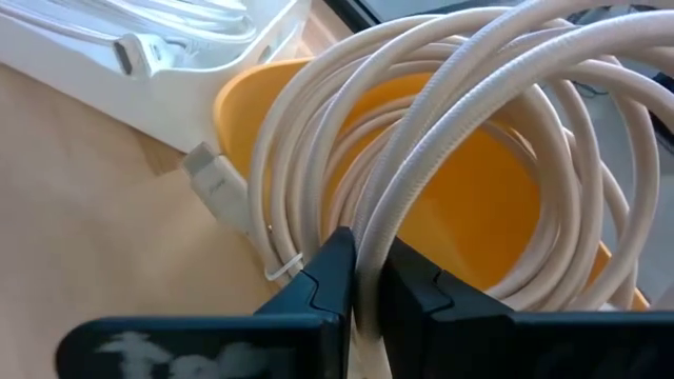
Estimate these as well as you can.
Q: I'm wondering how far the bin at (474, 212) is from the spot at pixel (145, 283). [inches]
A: 7.5
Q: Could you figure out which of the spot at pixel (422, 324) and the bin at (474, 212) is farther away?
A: bin at (474, 212)
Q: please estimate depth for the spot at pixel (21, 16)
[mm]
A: 156
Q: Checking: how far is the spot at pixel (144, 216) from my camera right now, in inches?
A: 7.5
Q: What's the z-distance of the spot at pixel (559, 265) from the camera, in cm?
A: 12.6
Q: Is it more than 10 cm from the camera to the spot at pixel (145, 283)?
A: Yes
